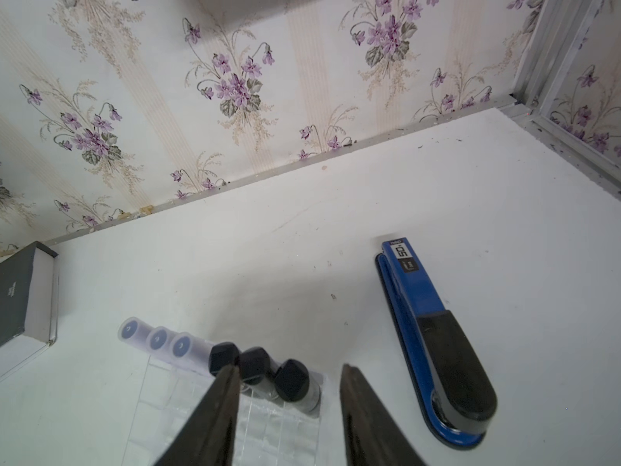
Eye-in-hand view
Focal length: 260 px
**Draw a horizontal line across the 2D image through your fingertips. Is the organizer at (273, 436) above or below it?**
below

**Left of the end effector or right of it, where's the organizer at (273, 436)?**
left

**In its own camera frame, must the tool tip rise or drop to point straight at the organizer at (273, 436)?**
down

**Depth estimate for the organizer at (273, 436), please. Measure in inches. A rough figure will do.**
9 in

